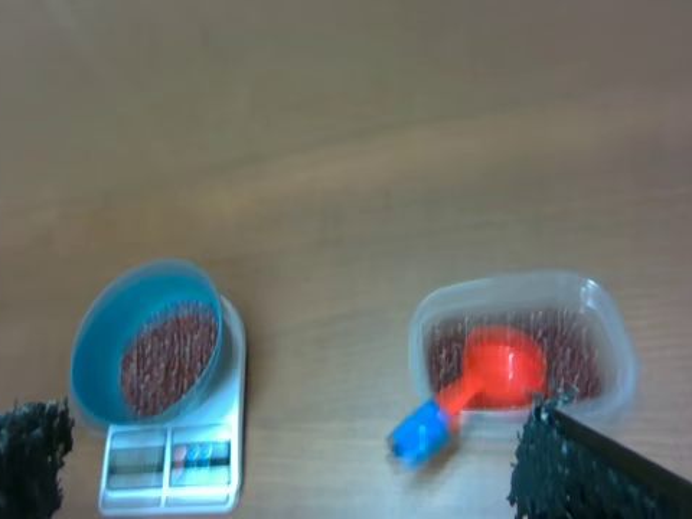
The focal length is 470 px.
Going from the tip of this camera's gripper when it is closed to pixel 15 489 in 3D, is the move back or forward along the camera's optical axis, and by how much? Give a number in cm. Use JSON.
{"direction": "back", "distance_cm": 2.0}

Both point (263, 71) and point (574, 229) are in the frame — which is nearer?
point (574, 229)

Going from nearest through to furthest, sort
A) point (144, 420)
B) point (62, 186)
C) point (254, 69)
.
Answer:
point (144, 420), point (254, 69), point (62, 186)

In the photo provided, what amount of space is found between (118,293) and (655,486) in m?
0.494

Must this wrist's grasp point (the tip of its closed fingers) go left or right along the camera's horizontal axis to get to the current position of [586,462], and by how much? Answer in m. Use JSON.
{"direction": "right", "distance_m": 0.049}

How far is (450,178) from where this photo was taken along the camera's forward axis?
573 millimetres

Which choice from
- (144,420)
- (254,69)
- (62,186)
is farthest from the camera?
(62,186)

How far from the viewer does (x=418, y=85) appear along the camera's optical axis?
22.77 inches

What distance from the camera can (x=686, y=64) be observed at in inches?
22.60

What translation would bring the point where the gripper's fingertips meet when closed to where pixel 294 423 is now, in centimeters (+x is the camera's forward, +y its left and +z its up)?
(37.0, 4.2, -12.9)

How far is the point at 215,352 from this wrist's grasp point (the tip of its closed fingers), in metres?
0.353

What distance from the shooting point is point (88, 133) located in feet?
2.002

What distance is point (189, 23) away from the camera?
49.1 cm

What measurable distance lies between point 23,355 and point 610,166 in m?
0.755

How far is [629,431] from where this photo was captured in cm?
40.3

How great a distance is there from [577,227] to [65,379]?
61.7 centimetres

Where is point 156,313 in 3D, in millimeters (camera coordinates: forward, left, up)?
(505, 213, -61)

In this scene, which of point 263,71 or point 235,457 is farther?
point 263,71

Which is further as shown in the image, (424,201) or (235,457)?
(424,201)

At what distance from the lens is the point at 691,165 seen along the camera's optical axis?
20.16 inches

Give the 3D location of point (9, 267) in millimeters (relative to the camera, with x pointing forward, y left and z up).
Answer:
(682, 531, -13)

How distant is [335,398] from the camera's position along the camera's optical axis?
0.468 metres

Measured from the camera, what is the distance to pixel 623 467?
0.240 feet

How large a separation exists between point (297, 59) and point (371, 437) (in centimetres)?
41.7

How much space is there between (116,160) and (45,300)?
22.7 cm

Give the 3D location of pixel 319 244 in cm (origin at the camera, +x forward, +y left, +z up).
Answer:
(56.7, 3.4, 1.8)

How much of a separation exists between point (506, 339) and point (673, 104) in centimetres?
36.1
